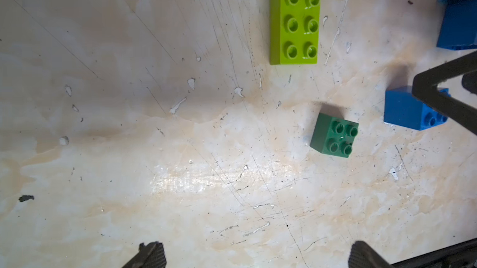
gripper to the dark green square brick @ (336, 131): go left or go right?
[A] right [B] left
[A] right
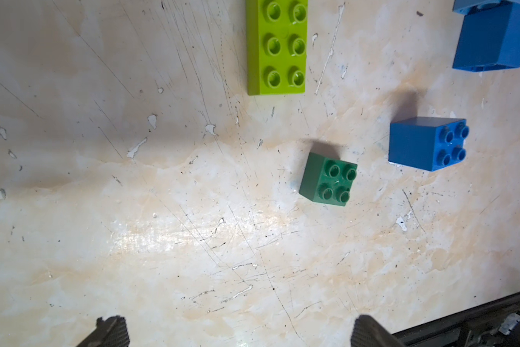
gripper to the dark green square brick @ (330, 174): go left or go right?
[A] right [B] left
[A] right
